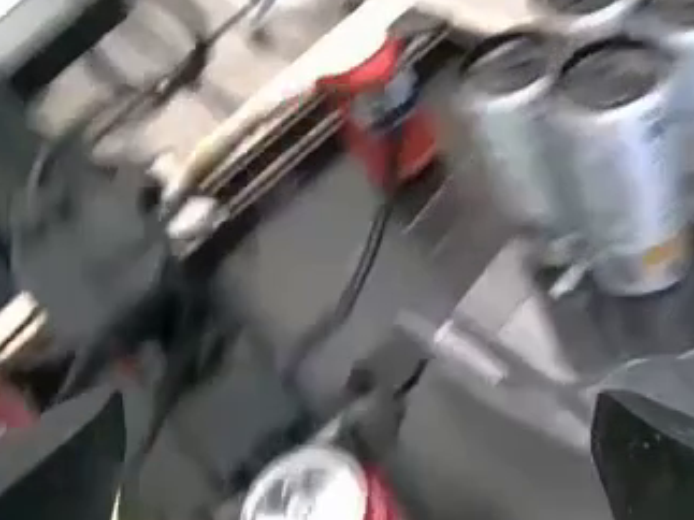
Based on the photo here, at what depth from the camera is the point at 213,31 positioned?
120.81 inches

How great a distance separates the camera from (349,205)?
0.629 meters

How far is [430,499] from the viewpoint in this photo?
0.425 meters

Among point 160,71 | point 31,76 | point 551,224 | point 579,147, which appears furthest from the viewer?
point 160,71

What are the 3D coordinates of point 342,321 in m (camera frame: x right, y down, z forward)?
(-0.004, 0.049, 0.546)

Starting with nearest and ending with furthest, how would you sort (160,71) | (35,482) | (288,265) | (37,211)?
(35,482), (37,211), (288,265), (160,71)

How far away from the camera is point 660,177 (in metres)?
0.378

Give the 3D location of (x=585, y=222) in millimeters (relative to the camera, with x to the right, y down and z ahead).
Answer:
(139, -21, 423)

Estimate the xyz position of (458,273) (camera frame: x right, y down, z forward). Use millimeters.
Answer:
(82, 11, 529)

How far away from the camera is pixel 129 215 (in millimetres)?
293

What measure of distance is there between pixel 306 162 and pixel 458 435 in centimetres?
34.0

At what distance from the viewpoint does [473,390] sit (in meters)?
0.463

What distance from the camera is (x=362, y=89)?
54.1cm

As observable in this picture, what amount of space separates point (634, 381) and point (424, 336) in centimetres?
14.3

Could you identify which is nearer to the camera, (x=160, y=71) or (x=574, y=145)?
(x=574, y=145)

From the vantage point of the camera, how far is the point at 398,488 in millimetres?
439

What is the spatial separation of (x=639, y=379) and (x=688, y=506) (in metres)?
0.366

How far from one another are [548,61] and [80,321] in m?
0.275

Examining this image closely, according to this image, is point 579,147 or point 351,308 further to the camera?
point 351,308

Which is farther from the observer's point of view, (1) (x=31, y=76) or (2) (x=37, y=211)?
(1) (x=31, y=76)

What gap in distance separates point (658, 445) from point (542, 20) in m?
0.367

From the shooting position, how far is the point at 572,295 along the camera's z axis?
478 millimetres

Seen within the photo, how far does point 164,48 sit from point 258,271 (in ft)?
3.389
